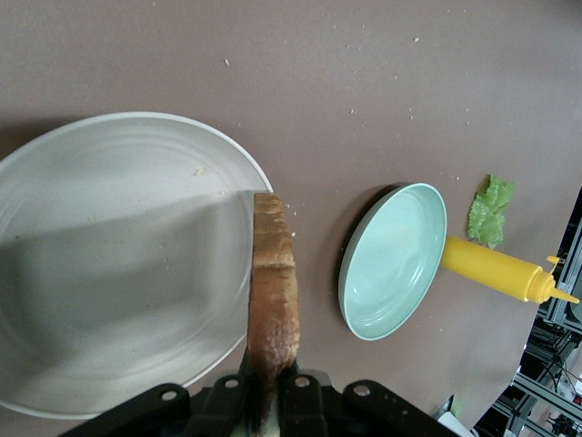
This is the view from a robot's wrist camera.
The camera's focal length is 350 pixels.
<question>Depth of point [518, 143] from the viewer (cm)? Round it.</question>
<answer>64 cm</answer>
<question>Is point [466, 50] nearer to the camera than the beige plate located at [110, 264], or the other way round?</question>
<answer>the beige plate located at [110, 264]</answer>
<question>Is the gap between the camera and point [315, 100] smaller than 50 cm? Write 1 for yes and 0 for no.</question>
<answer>1</answer>
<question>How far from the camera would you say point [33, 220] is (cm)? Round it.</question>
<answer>18 cm</answer>
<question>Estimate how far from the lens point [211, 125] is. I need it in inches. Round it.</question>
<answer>10 in</answer>
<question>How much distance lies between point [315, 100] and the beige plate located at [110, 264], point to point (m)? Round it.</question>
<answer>0.20 m</answer>
